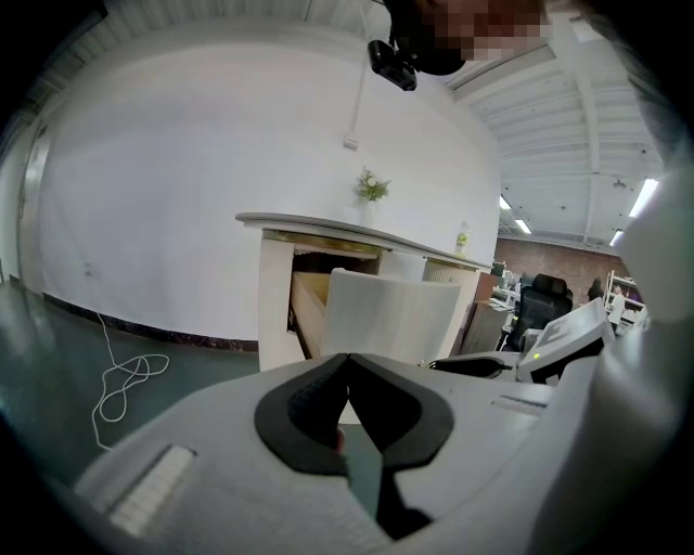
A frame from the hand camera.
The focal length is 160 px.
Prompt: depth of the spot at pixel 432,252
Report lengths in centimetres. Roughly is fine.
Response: Maybe 46 centimetres.

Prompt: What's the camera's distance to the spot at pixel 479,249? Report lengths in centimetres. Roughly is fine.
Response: 141 centimetres or so.

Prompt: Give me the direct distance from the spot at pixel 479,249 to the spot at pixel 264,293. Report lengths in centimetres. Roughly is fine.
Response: approx 189 centimetres

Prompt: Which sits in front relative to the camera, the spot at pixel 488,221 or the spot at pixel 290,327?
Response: Should be the spot at pixel 290,327.

